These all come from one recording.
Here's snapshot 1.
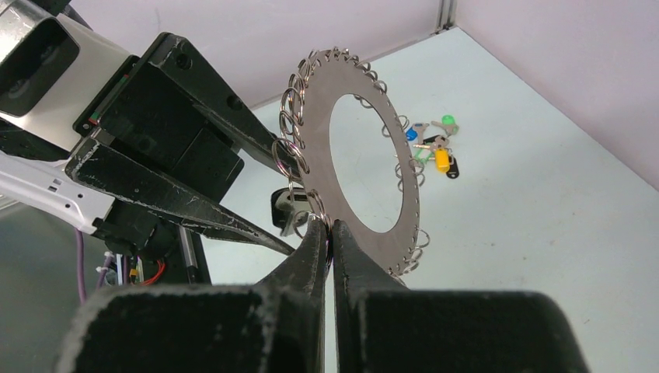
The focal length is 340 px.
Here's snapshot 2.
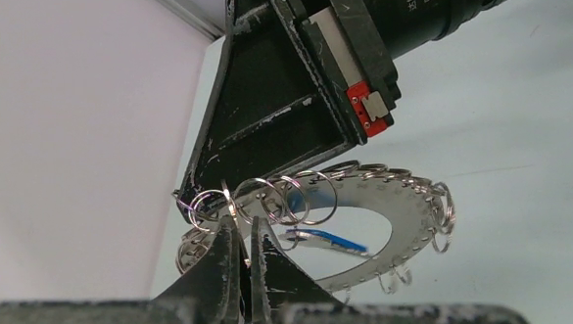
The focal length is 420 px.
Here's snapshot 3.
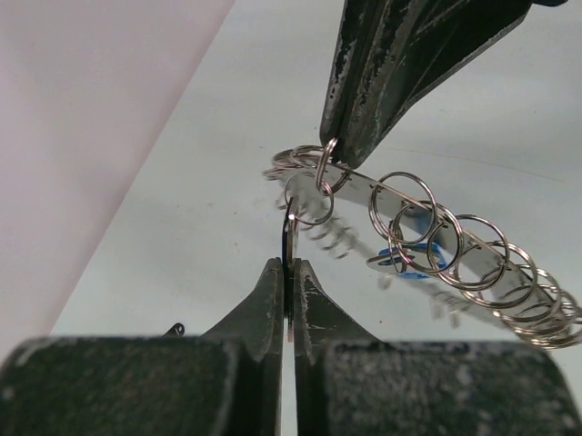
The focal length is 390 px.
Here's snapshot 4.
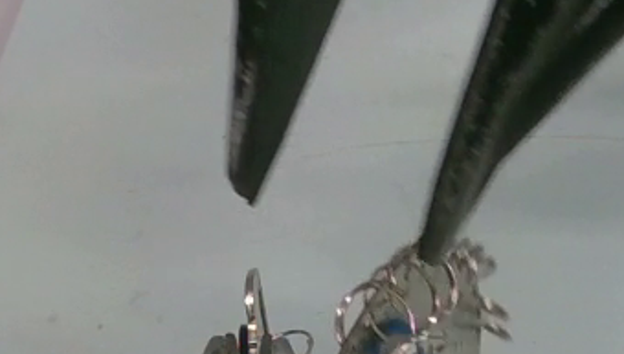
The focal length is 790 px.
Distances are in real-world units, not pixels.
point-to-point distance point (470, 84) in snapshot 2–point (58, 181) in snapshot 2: 61.0 centimetres
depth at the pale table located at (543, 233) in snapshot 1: 51.2 centimetres
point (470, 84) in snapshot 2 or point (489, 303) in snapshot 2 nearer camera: point (489, 303) in snapshot 2
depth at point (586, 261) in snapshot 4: 40.4 centimetres
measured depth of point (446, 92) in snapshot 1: 69.2 centimetres
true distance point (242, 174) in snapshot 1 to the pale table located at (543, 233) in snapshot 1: 53.2 centimetres
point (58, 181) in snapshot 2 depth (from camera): 65.7 centimetres
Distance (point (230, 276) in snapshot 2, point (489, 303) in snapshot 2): 34.9 centimetres
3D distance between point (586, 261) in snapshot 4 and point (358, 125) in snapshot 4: 17.0 centimetres
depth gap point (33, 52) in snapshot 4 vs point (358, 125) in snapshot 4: 22.5 centimetres
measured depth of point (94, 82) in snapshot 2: 73.9 centimetres
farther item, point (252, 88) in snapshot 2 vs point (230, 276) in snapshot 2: point (252, 88) in snapshot 2
